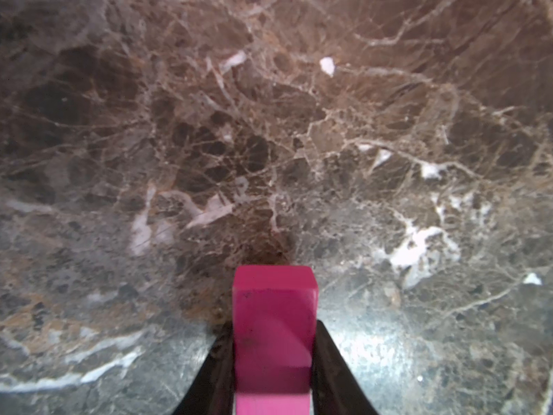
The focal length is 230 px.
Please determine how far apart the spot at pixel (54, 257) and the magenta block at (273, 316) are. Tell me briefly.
roughly 8.9 centimeters
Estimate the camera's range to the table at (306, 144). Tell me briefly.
9.6 centimeters or so.
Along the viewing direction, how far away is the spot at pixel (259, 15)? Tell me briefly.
Close to 8.8 centimeters.
